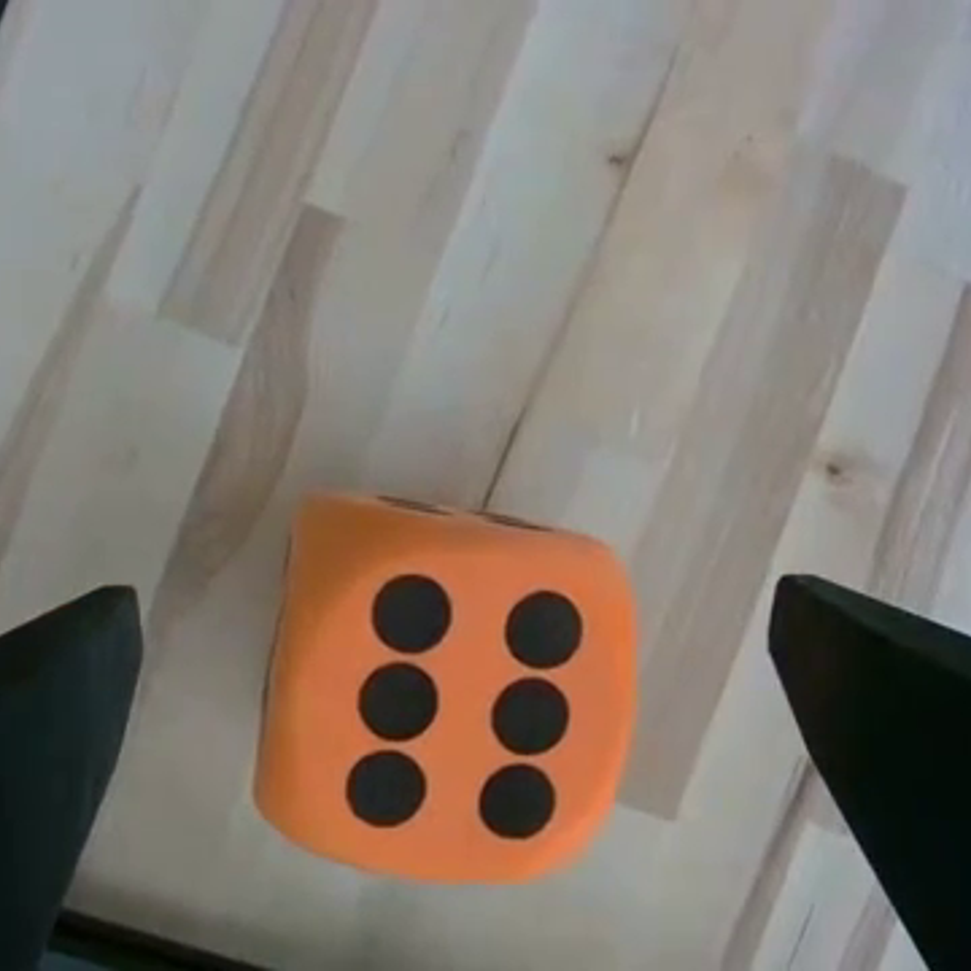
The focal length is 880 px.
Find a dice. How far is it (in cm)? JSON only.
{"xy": [457, 645], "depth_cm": 18.8}
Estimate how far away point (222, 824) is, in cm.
26.4
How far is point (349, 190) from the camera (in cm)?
26.1
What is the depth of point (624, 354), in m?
0.274
